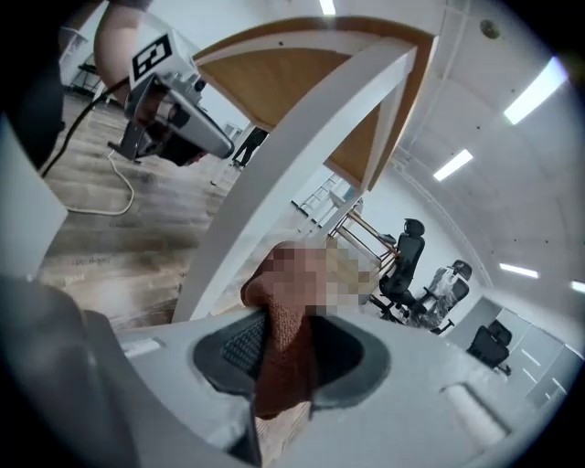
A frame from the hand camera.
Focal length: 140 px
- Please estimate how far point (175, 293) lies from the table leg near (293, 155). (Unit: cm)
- roughly 47.7 cm
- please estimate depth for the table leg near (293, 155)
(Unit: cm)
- 11.7 cm or so.
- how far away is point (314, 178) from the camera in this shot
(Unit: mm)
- It's 4136 mm away.
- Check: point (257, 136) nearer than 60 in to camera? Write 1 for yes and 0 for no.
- 0
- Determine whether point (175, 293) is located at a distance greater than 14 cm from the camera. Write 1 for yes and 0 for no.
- 1
